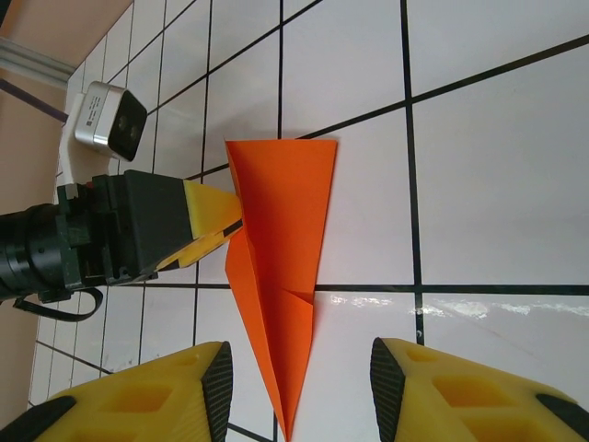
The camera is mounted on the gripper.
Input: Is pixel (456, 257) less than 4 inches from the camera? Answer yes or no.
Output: No
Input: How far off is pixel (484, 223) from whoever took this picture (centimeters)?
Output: 16.4 centimeters
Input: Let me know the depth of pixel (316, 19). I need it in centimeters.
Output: 25.5 centimeters
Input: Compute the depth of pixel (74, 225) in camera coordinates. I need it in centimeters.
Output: 19.6 centimeters
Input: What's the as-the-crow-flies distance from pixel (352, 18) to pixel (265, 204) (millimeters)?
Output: 133 millimeters
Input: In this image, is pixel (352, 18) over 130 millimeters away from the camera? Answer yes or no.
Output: Yes
